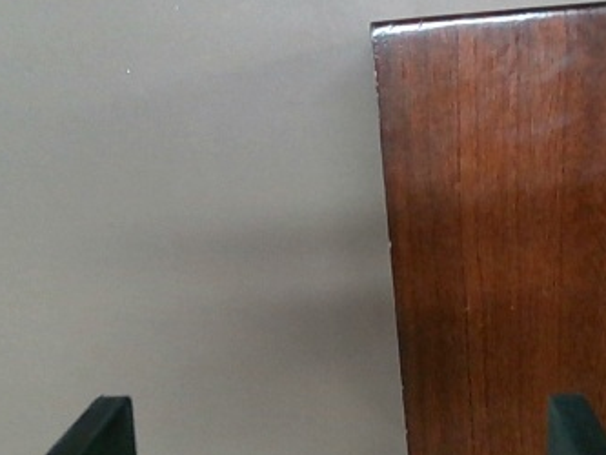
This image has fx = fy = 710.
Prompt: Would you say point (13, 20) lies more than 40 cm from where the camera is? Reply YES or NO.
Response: YES

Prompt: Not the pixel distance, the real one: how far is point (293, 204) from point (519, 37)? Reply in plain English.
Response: I get 28.4 cm.

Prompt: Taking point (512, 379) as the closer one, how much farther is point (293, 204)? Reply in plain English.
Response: Something like 20.9 cm.

